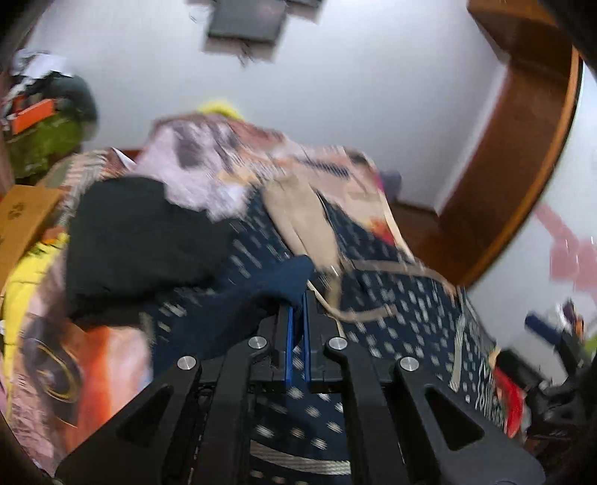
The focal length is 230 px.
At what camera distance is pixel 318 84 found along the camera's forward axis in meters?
1.168

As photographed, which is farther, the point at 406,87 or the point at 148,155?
the point at 406,87

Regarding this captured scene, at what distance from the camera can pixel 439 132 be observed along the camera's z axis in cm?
152.7

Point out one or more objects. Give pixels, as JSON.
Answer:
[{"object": "navy sleeve", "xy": [261, 299]}]

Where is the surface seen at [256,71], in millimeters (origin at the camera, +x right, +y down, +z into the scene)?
(-248, -977, 1041)

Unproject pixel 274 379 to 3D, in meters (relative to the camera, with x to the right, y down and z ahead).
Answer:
(-0.008, 0.044, 0.062)

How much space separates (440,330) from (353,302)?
0.475 feet

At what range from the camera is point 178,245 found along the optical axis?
0.883 feet

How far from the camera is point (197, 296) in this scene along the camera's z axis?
24.2 centimetres

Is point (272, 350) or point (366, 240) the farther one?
point (366, 240)

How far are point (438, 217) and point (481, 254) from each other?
0.689 m

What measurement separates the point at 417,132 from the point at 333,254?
1726 mm

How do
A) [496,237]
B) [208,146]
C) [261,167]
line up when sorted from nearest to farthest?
[208,146]
[261,167]
[496,237]

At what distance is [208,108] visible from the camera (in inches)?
44.46

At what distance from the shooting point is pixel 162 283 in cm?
22.9

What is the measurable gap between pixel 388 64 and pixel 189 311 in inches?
66.27

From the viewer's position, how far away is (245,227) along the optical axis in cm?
34.1

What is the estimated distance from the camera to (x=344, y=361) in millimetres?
67
